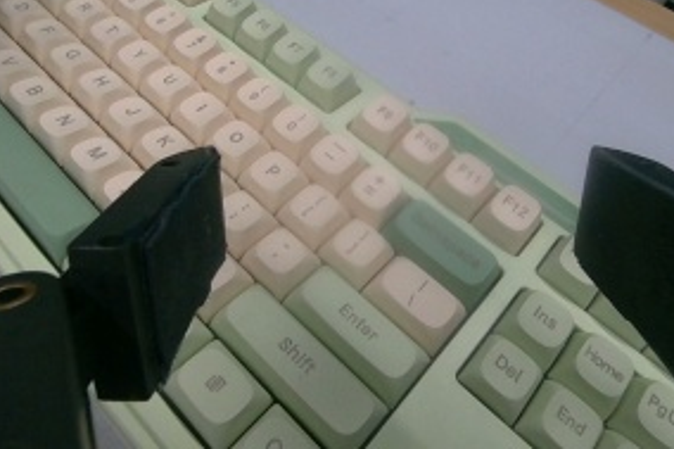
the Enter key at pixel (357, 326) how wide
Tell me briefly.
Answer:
The real width of the Enter key at pixel (357, 326) is roughly 1.6cm.
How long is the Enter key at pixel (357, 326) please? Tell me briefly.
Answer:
Tip to tip, the Enter key at pixel (357, 326) measures about 4.0cm.
